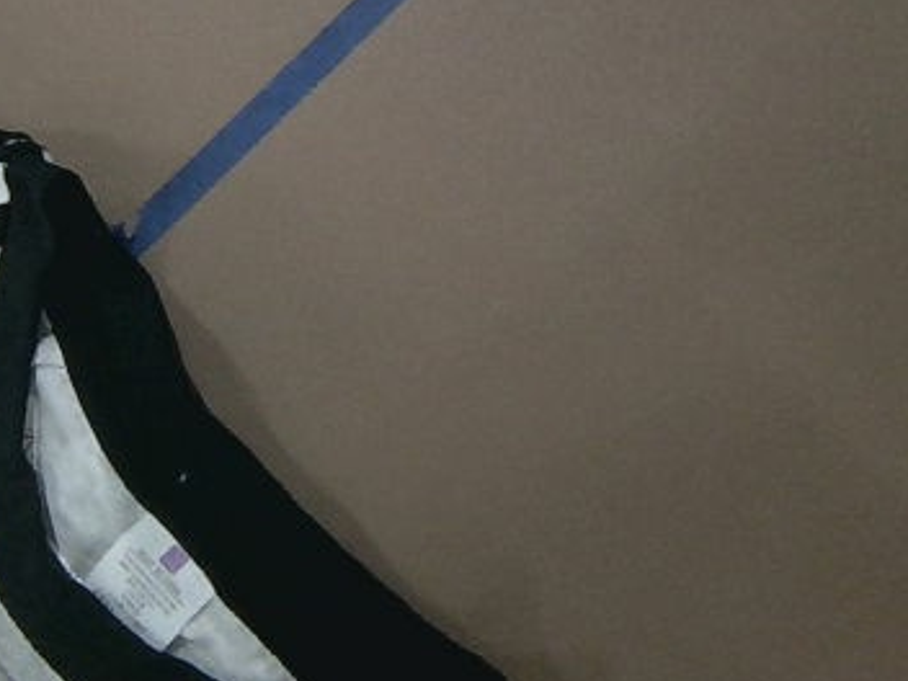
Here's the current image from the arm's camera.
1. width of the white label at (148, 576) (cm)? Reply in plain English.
To grasp the white label at (148, 576), the gripper must open about 2.6 centimeters.
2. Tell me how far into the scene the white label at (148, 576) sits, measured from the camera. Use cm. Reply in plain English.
In camera coordinates, the white label at (148, 576) has a depth of 28.3 centimeters.
